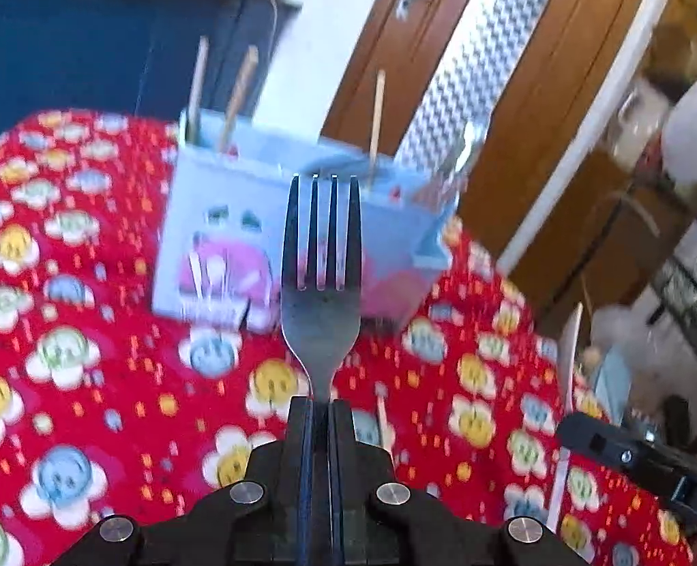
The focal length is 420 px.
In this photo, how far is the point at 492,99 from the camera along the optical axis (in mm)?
1395

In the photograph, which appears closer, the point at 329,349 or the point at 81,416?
the point at 329,349

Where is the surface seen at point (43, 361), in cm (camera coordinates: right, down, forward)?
(-15.9, 3.9, 17.6)

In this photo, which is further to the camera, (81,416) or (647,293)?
(647,293)

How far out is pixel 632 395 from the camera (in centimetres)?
51.2

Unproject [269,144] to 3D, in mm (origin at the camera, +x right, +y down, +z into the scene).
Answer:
(-48, -87, 250)

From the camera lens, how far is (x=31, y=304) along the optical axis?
0.647 feet

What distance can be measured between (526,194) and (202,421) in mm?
1593

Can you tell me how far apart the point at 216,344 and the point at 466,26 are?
1.511 meters

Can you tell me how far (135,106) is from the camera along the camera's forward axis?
86.8 cm

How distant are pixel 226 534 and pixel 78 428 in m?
0.144

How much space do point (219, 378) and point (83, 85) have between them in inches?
30.37

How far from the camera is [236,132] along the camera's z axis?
0.240 meters

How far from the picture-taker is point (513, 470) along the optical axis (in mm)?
246

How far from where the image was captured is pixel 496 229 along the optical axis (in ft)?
5.338

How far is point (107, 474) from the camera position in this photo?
0.497 ft

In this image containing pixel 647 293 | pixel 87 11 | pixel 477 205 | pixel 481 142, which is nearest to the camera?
pixel 481 142
